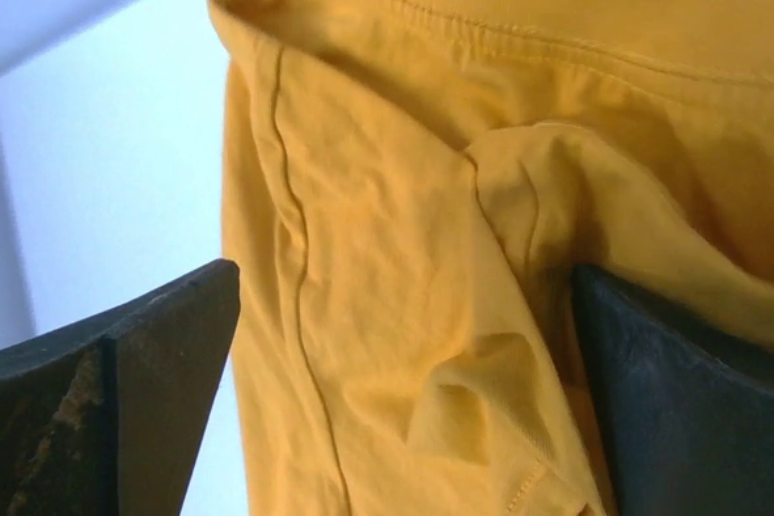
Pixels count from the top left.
Give the straight-line distance between the orange cloth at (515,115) and the tool tip. In centimeters, please.
Answer: 5.0
